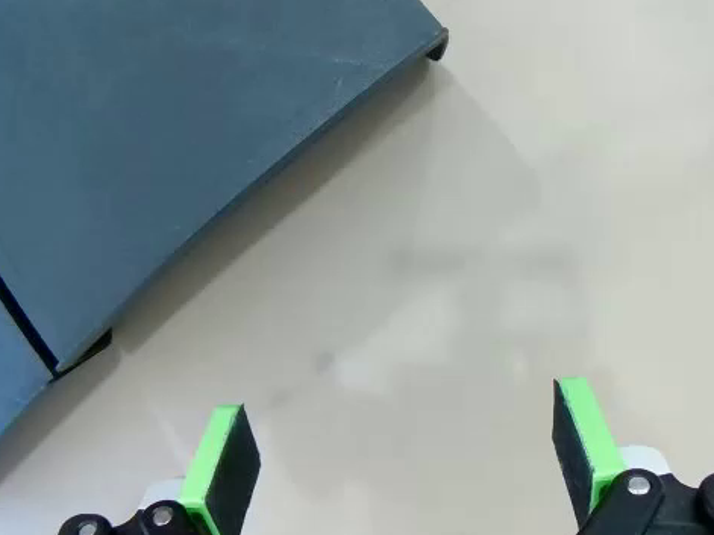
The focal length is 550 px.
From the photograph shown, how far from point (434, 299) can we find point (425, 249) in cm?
2.3

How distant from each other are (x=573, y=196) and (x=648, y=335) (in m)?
0.072

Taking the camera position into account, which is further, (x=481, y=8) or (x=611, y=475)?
(x=481, y=8)

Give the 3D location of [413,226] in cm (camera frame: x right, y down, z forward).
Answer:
(2.5, -1.9, 24.9)

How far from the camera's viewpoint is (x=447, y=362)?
0.241 metres

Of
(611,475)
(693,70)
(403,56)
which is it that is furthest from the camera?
(693,70)

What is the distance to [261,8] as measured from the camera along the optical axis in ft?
0.635

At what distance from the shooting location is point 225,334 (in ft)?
0.875

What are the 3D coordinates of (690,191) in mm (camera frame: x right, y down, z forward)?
(153, -34, 219)

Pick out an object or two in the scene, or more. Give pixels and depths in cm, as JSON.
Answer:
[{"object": "stand", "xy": [137, 105], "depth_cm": 20.1}]

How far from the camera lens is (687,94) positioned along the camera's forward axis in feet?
0.727

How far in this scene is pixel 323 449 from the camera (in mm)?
251

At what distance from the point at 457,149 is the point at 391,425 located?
13.0cm

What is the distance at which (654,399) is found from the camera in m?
0.218

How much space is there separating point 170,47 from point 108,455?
0.220 metres

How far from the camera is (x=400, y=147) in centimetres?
25.2

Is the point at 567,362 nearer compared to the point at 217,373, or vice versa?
the point at 567,362

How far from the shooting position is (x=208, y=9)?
0.639 ft
